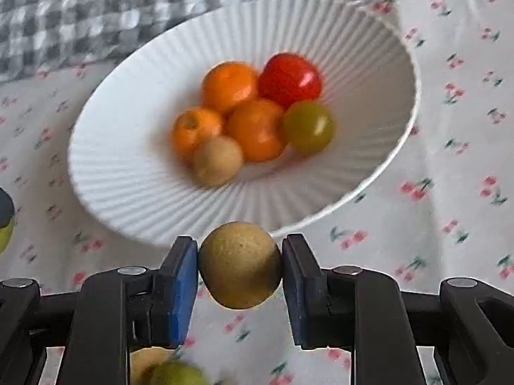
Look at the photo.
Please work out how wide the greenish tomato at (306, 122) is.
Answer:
about 3.0 centimetres
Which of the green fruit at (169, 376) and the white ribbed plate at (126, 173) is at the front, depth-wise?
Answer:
the green fruit
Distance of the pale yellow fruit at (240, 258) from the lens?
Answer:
about 12.8 centimetres
